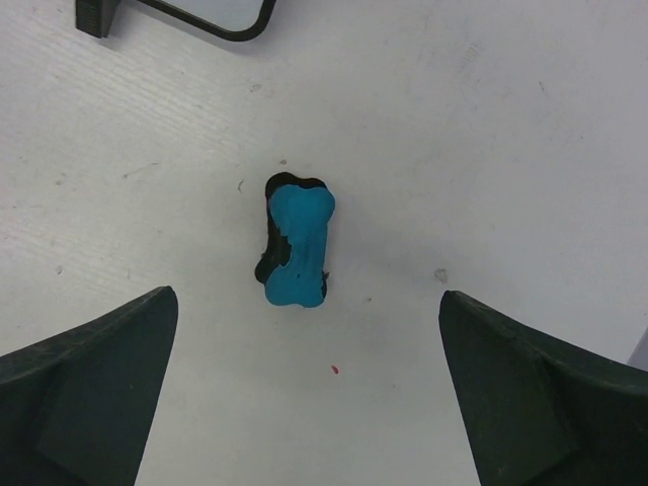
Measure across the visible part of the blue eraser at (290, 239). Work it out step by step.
Actual span ≈ 3.4 cm
Edge pixels: (268, 237), (326, 243)
Span in the image = sqrt((326 - 268)^2 + (243 - 237)^2) = 58 px
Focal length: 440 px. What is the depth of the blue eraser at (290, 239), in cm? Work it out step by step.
Distance from the camera = focal length * actual span / span in the image = 440 * 3.4 / 58 = 25.8 cm
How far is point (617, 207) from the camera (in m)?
0.314
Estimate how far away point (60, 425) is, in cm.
8.1
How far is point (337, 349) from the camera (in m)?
0.297
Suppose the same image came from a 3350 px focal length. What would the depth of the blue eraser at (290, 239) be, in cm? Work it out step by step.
Distance from the camera = focal length * actual span / span in the image = 3350 * 3.4 / 58 = 196.4 cm
